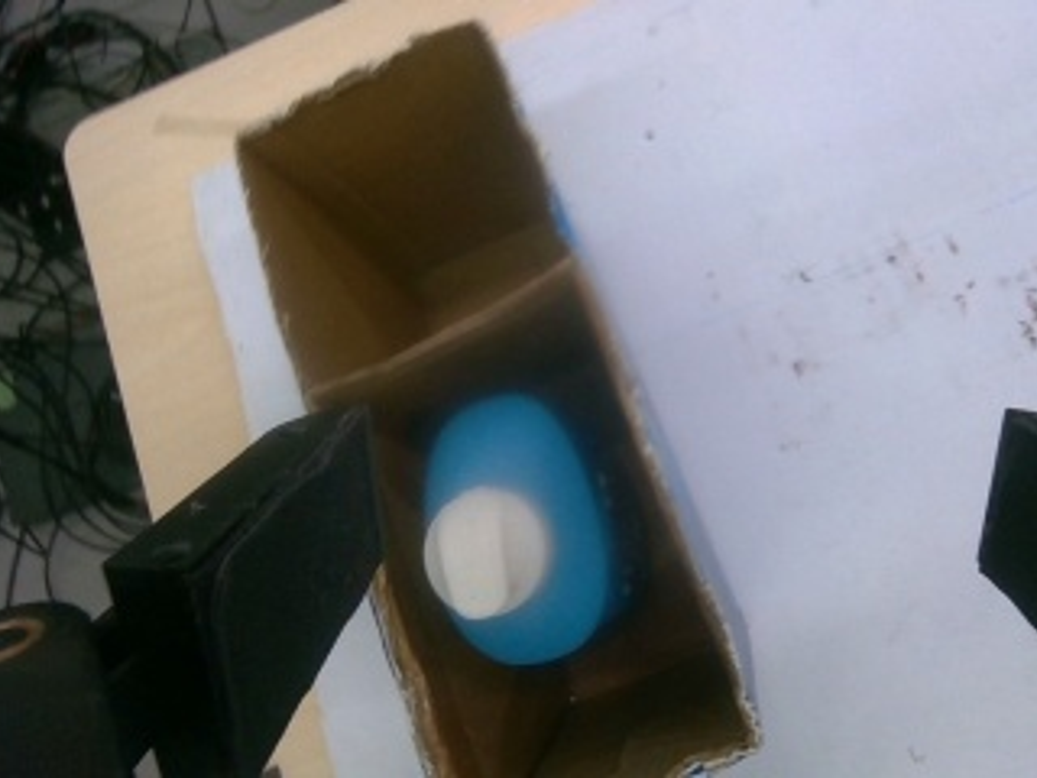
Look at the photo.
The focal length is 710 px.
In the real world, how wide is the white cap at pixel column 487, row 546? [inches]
Around 1.2 in, I'd say.

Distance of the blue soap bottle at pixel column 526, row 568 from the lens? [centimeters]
It's about 17.7 cm away.

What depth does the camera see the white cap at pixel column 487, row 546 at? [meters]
Roughly 0.173 m.

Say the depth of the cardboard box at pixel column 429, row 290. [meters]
Roughly 0.396 m from the viewpoint.

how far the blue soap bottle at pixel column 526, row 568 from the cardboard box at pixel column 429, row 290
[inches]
Approximately 10.0 in.

